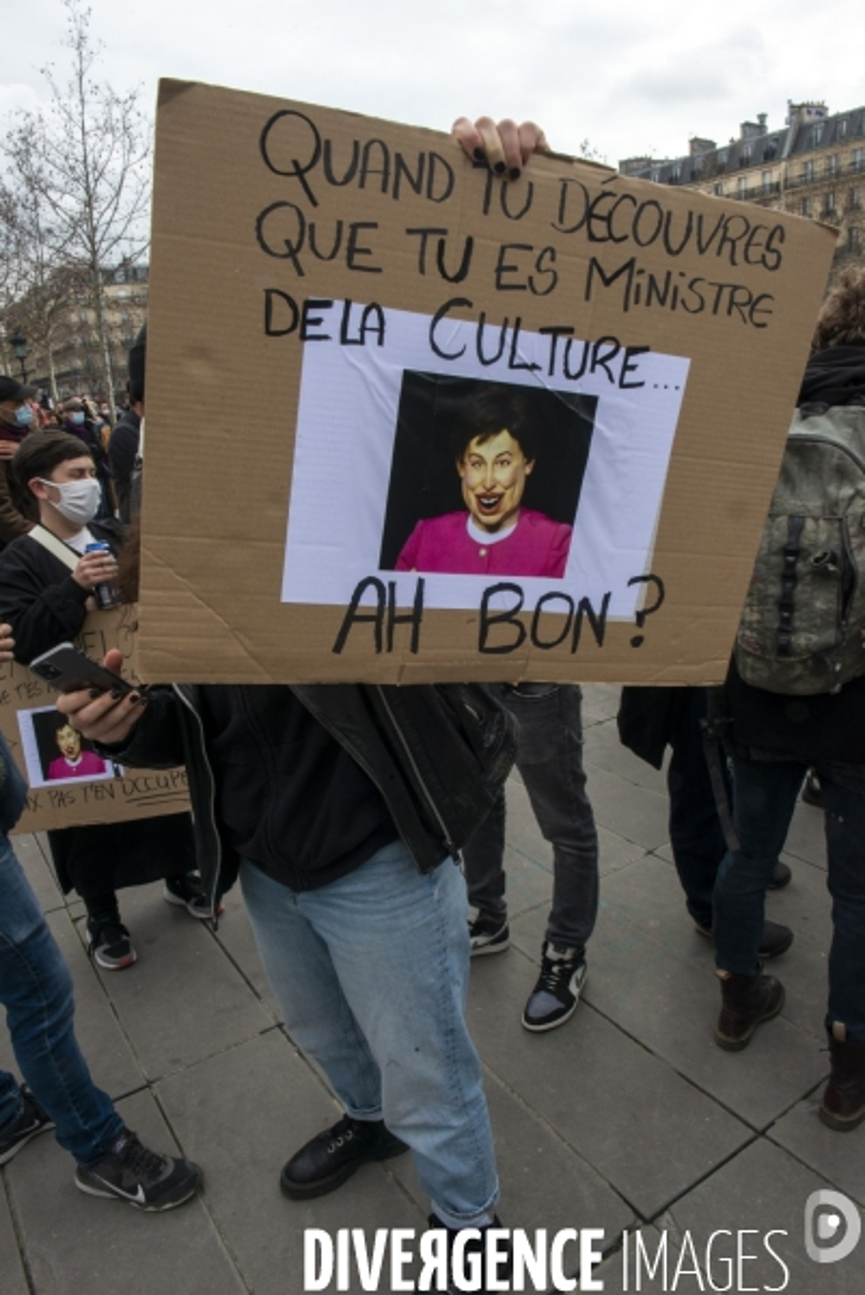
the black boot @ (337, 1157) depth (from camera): 182.8 cm
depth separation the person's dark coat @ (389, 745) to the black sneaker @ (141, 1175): 44.9 cm
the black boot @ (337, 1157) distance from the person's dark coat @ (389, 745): 94.4 cm
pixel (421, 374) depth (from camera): 109.1 cm
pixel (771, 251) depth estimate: 119.8 cm
